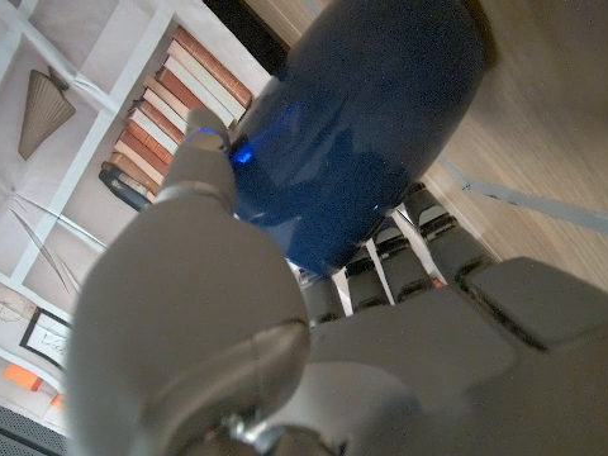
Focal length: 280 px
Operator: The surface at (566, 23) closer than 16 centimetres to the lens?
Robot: Yep.
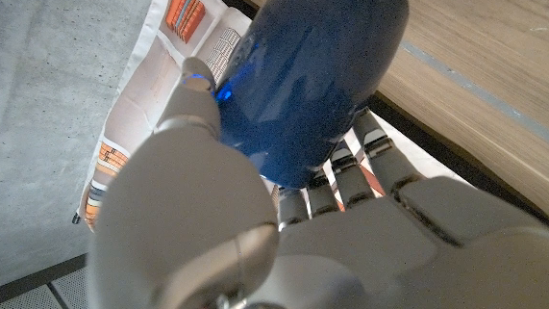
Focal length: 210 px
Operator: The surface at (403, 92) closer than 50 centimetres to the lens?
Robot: Yep.
